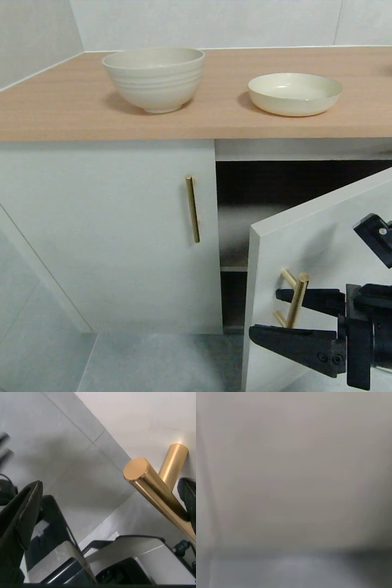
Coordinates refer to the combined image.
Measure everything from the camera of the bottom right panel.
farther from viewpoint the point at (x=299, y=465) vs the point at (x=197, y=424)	The point at (x=299, y=465).
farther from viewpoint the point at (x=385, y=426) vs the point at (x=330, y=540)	The point at (x=330, y=540).
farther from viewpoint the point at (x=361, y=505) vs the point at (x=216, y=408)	The point at (x=361, y=505).
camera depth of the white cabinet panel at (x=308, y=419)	0.520 meters.
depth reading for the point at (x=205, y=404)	0.485 meters.
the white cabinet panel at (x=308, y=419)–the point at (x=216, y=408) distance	0.143 meters.
